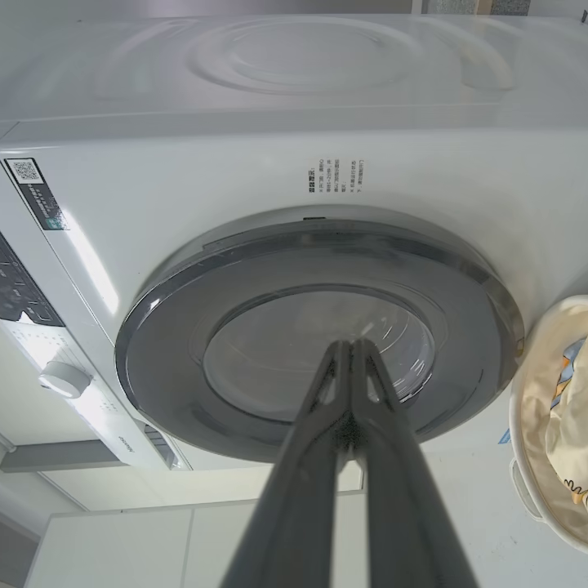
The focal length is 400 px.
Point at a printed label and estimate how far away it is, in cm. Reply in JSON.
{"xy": [335, 172], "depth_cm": 34.5}
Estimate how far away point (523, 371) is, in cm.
55.3
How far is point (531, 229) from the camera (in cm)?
40.8
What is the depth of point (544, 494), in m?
0.50
